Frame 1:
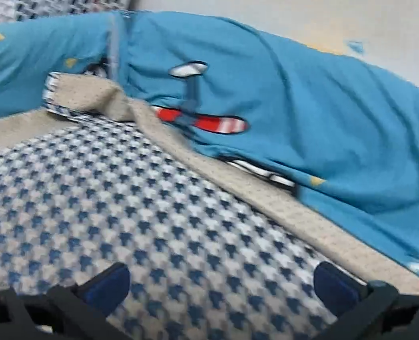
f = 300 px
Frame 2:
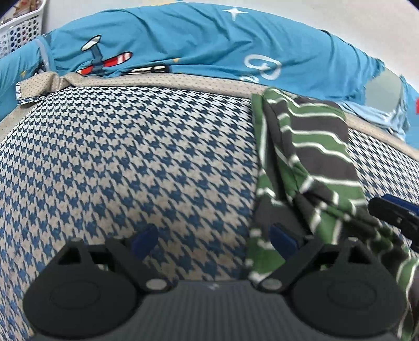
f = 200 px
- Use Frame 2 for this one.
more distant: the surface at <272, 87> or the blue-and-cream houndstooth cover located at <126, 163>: surface at <272, 87>
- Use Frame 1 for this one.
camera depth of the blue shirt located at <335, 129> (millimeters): 289
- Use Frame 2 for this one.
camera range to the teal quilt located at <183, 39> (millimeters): 308
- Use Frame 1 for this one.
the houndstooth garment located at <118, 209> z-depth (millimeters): 290
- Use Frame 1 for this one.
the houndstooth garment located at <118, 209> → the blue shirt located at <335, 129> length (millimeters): 237
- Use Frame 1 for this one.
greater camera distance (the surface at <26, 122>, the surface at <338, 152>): surface at <26, 122>
